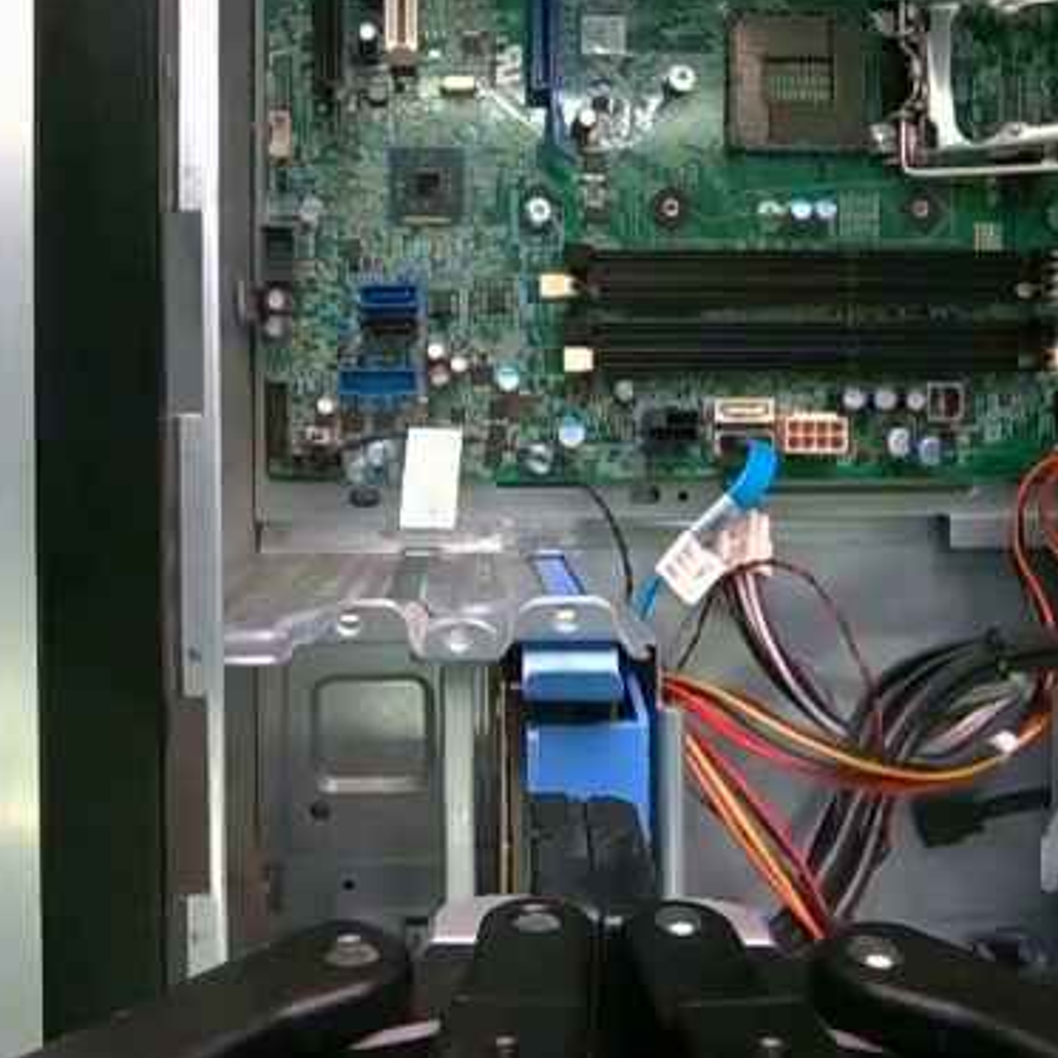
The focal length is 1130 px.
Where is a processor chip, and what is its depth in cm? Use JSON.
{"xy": [792, 66], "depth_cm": 33.0}
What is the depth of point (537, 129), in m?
0.328
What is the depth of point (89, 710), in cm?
17.0
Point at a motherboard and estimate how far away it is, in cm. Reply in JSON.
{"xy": [591, 216], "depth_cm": 32.7}
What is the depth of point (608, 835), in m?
0.146
